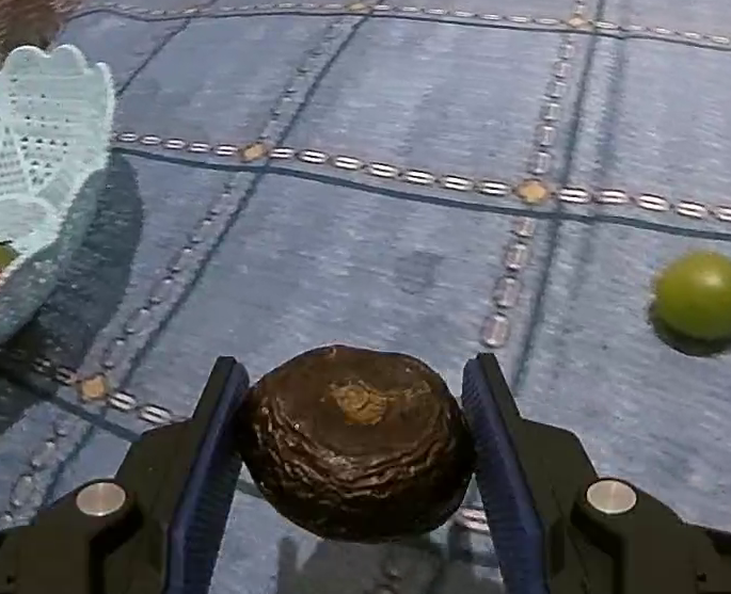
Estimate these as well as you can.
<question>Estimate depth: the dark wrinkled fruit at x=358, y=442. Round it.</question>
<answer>around 0.10 metres</answer>
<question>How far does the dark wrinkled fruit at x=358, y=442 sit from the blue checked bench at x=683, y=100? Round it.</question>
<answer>around 0.24 metres</answer>
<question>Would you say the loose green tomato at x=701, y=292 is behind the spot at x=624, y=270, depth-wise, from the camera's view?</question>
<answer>no</answer>
